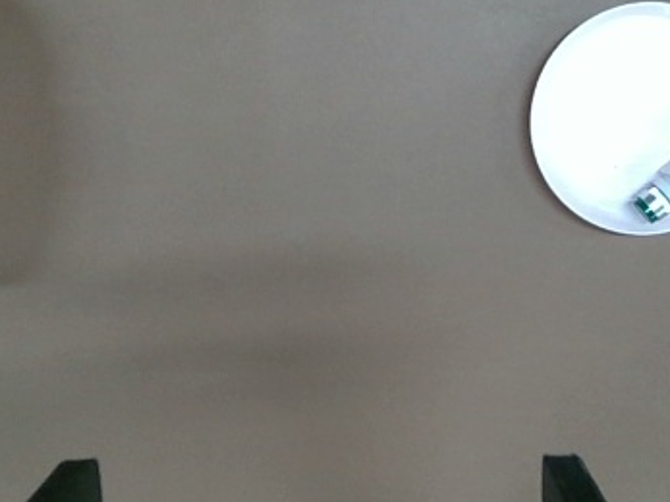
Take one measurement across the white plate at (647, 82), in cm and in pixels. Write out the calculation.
True span ≈ 18.5 cm
Edges: (647, 2), (647, 234)
Apparent span = 234 − 2 = 232 px
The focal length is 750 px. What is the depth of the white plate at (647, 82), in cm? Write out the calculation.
Distance from the camera = focal length × true span ÷ apparent span = 750 × 18.5 ÷ 232 = 59.8 cm
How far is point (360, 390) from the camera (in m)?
0.646
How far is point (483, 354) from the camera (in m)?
0.638
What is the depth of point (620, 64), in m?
0.599
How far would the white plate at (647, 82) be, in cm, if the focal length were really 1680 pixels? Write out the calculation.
Distance from the camera = focal length × true span ÷ apparent span = 1680 × 18.5 ÷ 232 = 134.0 cm
